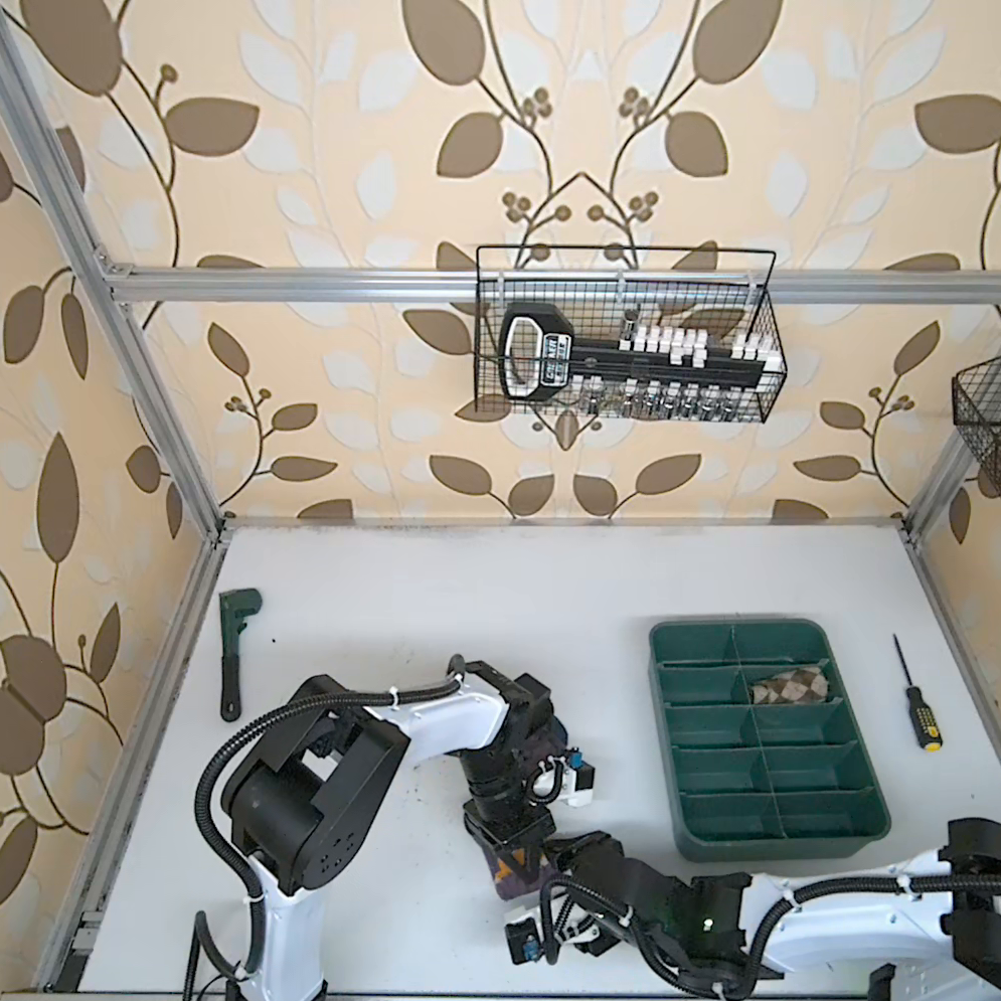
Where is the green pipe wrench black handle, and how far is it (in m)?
(236, 605), 1.105 m
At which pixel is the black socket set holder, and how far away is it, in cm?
(646, 372), 84.4 cm
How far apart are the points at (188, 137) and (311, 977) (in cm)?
88.0
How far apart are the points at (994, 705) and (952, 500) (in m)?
0.337
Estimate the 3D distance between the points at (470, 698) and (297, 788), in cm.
18.3
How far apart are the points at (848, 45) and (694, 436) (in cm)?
49.5
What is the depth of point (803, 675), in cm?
95.4
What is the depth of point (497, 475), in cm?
118.7
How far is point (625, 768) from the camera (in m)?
0.965
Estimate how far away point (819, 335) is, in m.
1.013
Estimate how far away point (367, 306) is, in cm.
97.1
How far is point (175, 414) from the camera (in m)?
1.104
